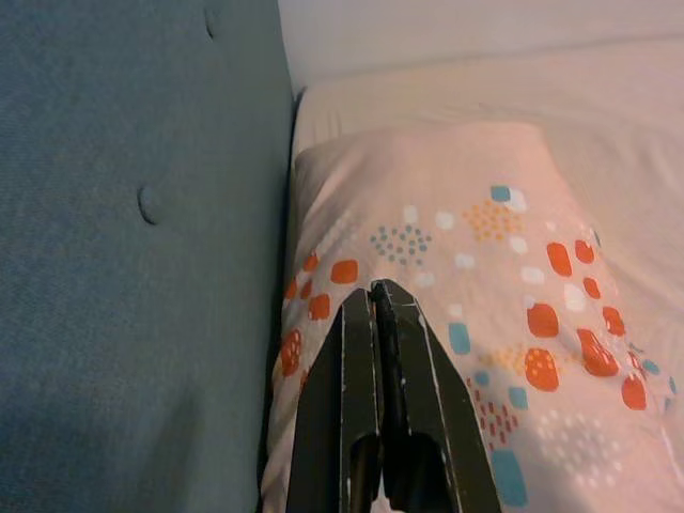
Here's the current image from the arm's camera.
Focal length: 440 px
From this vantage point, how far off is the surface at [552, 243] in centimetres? Somewhere near 40.8 cm.
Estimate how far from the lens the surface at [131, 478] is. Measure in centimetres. Depth: 19.3 cm.
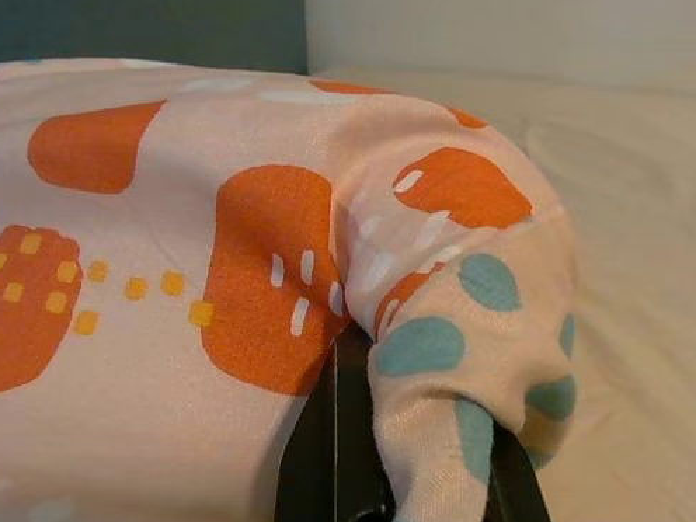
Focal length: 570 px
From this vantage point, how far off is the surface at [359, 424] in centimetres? Somewhere near 7.1 cm.
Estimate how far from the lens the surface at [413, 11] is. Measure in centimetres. Depth: 85.1 cm.
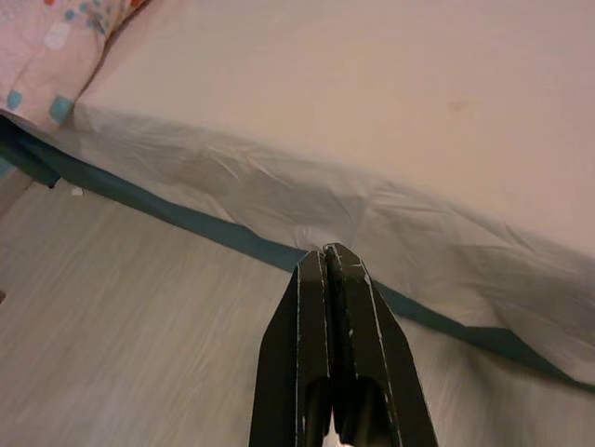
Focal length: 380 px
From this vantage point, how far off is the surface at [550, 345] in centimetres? Somewhere near 48.2 cm.
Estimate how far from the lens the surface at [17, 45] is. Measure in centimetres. Depth: 56.9 cm.
